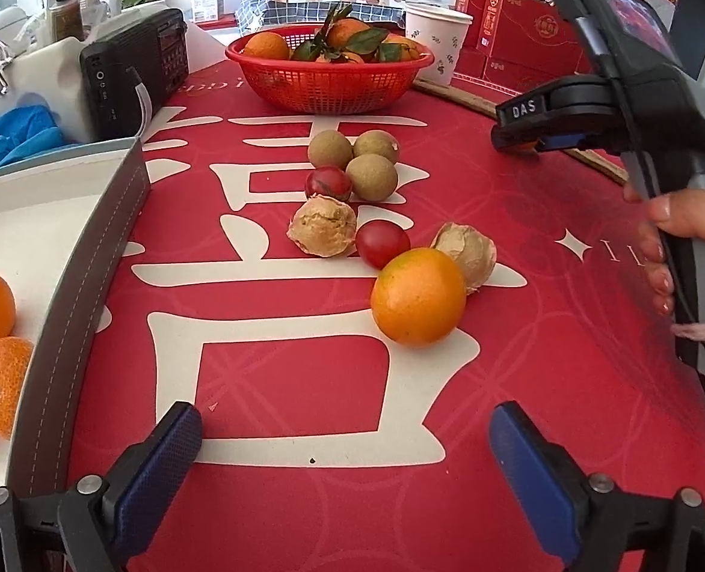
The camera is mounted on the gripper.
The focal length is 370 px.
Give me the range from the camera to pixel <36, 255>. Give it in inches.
5.8 in
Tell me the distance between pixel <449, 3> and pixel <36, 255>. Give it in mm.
1760 mm
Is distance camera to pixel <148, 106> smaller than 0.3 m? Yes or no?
Yes
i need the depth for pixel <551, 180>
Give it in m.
0.237 m
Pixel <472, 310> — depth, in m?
0.151 m
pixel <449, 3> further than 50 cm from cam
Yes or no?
Yes
